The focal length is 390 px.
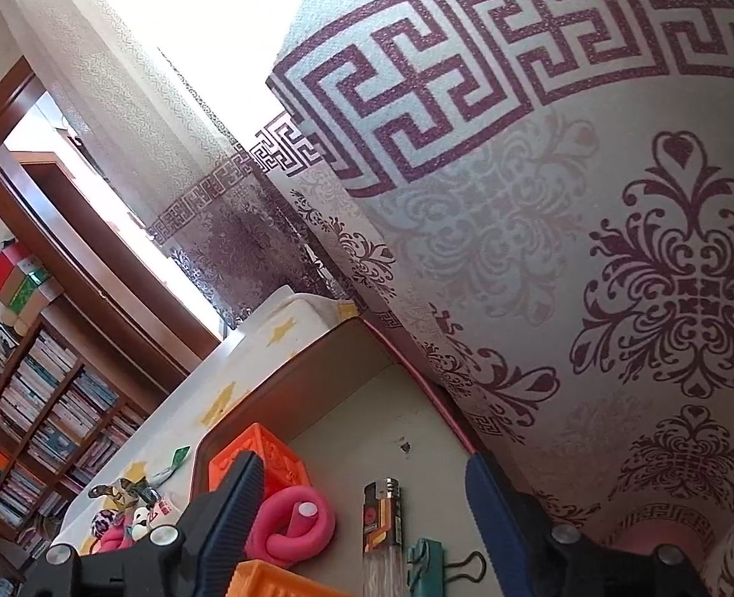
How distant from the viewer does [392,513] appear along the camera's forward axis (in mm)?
184

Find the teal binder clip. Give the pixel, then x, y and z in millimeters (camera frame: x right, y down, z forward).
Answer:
(429, 571), at (30, 124, 145)

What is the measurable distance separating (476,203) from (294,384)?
0.23 metres

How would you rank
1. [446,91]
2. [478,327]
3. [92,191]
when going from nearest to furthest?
[446,91]
[478,327]
[92,191]

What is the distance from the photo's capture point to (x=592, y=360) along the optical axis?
14.8 cm

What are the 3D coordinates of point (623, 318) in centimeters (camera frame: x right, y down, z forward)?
(11.1, 0.4, 14.3)

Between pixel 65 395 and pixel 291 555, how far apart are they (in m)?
1.73

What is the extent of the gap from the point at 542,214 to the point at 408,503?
0.549 feet

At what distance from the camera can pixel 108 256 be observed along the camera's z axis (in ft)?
7.35

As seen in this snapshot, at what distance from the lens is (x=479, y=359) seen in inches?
5.77

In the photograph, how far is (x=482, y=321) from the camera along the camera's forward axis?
13.1cm

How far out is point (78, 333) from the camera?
1.30 m

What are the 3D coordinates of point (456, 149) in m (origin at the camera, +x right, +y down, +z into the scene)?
(0.024, -0.041, 0.098)

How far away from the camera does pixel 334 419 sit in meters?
0.30

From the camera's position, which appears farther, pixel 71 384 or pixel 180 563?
pixel 71 384

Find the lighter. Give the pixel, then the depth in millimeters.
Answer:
(383, 549), 167 millimeters

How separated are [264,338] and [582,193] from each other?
0.49 metres

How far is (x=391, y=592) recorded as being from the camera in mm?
146

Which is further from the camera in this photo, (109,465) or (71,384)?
(71,384)
